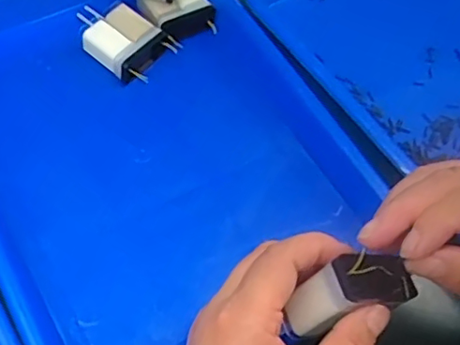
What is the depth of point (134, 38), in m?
0.434
